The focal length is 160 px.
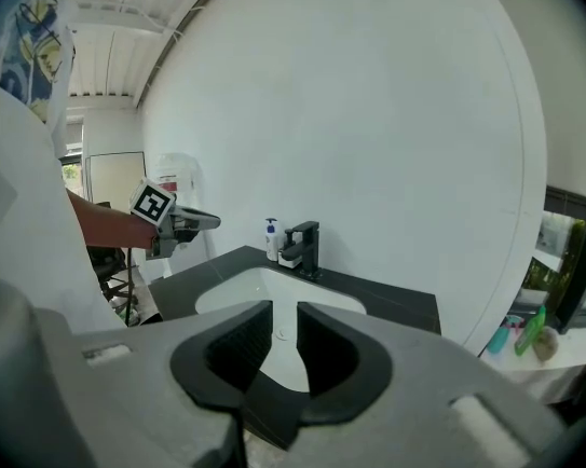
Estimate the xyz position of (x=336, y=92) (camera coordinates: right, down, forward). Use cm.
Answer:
(13.5, -42.2, 38.0)

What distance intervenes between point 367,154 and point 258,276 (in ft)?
1.762

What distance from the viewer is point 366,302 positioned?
41.2cm

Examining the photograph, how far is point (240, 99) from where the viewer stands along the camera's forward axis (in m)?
0.558

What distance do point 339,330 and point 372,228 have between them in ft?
1.451

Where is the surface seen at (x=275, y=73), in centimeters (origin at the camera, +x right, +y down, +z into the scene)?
(-5.9, -59.2, 44.1)

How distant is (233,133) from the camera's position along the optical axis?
63.2cm

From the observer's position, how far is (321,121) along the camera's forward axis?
0.435m

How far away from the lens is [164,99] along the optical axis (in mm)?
975

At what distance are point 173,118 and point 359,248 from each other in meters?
1.577

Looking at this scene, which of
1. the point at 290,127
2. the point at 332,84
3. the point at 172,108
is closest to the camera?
the point at 332,84

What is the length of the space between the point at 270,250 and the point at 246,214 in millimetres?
220

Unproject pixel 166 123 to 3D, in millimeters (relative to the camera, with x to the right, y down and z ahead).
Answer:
(-1118, -960, 1021)

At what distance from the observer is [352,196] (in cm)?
46.3

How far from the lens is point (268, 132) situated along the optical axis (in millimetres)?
542

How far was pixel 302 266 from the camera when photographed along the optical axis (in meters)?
0.553

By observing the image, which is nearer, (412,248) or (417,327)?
(417,327)

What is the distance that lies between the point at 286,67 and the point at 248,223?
0.662 meters

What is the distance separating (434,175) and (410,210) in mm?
112

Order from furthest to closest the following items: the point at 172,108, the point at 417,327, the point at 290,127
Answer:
the point at 172,108
the point at 290,127
the point at 417,327

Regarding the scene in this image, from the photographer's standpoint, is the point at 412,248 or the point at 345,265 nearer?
the point at 412,248

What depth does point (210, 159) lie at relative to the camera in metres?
0.771

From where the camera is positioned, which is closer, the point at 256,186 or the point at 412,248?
the point at 412,248
